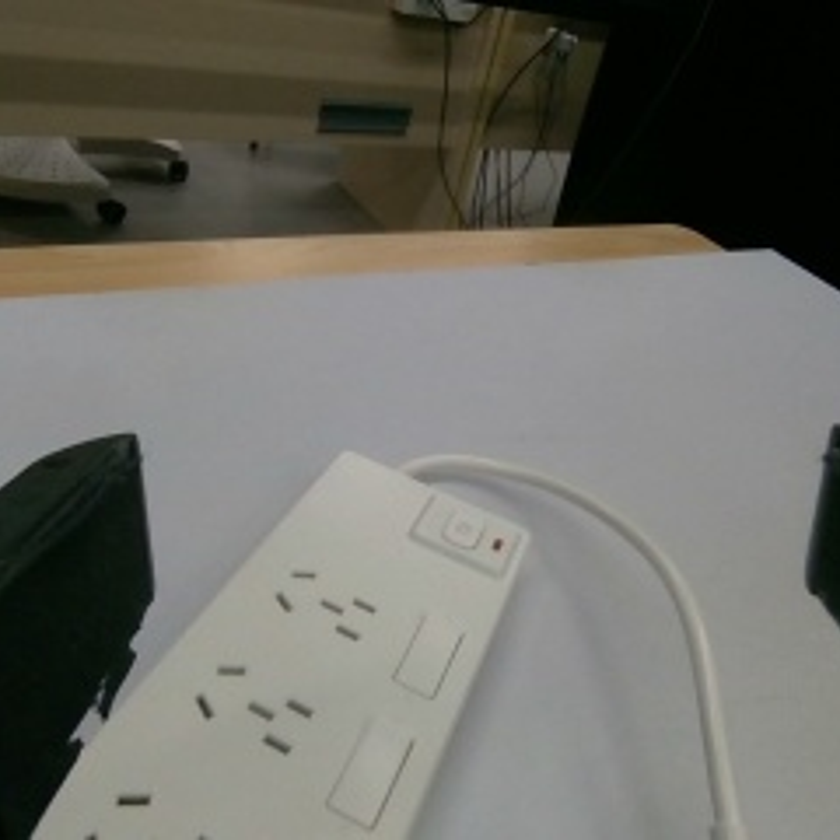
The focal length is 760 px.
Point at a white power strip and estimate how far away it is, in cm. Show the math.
Pixel: (278, 736)
Edge pixels: (184, 638), (443, 754)
Apparent span = √((443 − 184)² + (754 − 638)²) = 284 px
True span ≈ 8.4 cm
Distance from the camera = focal length × true span ÷ apparent span = 760 × 8.4 ÷ 284 = 22.5 cm
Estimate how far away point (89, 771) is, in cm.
19.4
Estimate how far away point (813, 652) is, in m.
0.311
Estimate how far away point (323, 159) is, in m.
2.356
